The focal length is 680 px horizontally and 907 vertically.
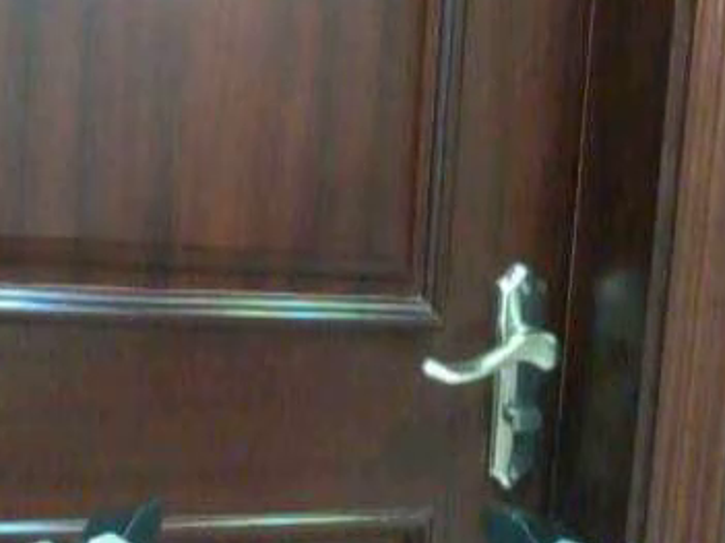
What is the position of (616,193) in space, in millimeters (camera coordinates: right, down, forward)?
(195, -45, 550)

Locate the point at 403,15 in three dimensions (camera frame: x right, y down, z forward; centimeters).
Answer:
(3.1, -15.1, 54.1)

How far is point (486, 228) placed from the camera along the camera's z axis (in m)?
0.58

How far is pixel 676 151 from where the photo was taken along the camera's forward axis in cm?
50.8

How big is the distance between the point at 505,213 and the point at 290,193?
182mm

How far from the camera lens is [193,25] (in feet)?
1.62

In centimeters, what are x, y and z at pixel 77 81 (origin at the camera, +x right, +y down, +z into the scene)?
(-20.6, -10.3, 47.3)

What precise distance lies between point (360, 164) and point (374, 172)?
0.01 meters

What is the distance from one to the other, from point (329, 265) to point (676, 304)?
0.25 metres

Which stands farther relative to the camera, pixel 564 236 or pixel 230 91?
pixel 564 236

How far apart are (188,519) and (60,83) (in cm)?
26.9

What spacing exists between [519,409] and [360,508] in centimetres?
14.8

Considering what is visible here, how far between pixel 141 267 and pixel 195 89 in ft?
0.35

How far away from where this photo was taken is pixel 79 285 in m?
0.49

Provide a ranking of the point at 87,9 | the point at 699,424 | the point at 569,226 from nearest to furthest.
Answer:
the point at 87,9
the point at 699,424
the point at 569,226

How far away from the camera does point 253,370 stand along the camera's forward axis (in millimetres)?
533

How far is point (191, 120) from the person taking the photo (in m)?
0.50

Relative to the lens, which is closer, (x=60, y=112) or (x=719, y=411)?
(x=60, y=112)

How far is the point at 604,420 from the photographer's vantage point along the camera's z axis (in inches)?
21.93

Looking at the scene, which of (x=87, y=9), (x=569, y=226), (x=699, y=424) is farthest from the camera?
(x=569, y=226)

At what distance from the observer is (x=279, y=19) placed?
51.3cm

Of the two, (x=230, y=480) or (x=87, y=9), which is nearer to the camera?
(x=87, y=9)

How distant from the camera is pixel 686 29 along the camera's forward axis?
502 millimetres
